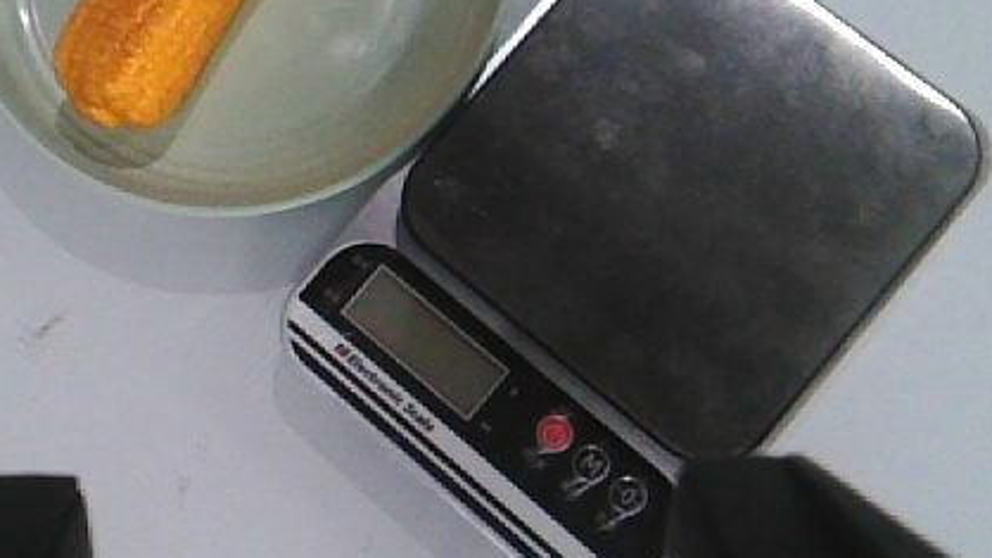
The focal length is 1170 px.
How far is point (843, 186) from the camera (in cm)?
36.3
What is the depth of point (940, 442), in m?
0.384
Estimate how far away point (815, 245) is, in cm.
36.0
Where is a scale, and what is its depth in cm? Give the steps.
Location: (687, 176)
Edge pixels: (437, 480), (825, 9)
Size in the image = √((825 − 437)² + (480 − 9)²) = 610 px
True size ≈ 19.3 cm
Depth = focal length × true size / size in the image = 1170 × 19.3 / 610 = 37.0 cm
